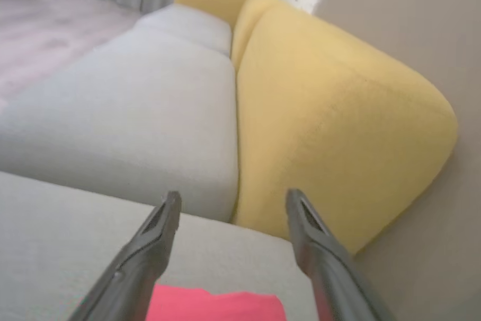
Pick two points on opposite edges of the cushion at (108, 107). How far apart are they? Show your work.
Actual size ≈ 52.9 cm
Opposite edges: (28, 89), (236, 136)
Size in pixels = √((236 − 28)² + (136 − 89)²) = 213 px
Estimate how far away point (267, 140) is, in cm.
58.6
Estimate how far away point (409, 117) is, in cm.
41.6
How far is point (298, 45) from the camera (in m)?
0.643
